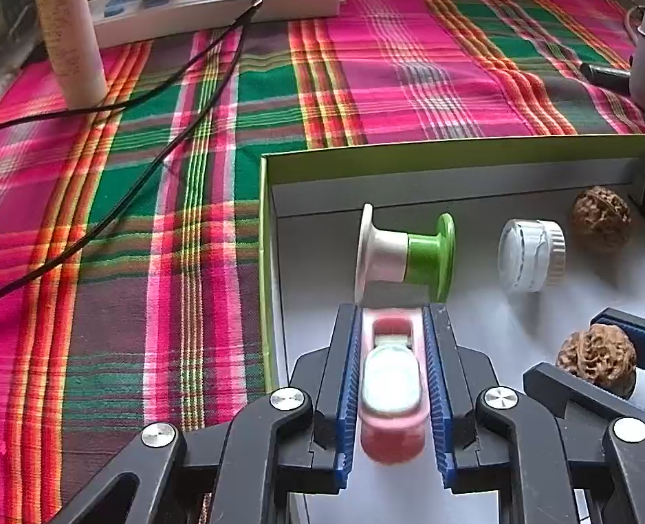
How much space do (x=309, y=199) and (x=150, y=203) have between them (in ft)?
0.26

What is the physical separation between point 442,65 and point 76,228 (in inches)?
9.49

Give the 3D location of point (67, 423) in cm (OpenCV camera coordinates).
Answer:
(-9.7, 6.2, 13.0)

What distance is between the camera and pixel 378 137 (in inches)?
8.12

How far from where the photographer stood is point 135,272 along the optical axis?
0.548 feet

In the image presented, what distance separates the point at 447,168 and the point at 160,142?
15.1 cm

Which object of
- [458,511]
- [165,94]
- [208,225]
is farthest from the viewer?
[165,94]

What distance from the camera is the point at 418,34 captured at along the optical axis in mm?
284

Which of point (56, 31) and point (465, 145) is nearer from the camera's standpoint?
point (465, 145)

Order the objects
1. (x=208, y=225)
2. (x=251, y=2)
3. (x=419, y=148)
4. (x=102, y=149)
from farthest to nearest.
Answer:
(x=251, y=2), (x=102, y=149), (x=208, y=225), (x=419, y=148)

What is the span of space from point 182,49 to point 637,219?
32.1 cm

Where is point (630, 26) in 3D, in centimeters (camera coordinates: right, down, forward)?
(34.3, -26.1, 32.9)

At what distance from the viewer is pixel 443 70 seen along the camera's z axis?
9.66 inches

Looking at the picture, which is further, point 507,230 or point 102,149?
point 102,149

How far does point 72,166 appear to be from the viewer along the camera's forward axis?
205 millimetres

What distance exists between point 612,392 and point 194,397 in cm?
13.7

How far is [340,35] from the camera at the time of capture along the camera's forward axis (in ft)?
0.92

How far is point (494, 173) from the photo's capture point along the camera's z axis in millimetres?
168

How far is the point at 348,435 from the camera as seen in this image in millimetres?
81

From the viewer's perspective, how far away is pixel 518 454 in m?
0.06

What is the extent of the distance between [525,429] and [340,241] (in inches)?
4.48

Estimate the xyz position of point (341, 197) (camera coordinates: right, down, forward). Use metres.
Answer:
(0.008, -0.026, 0.171)
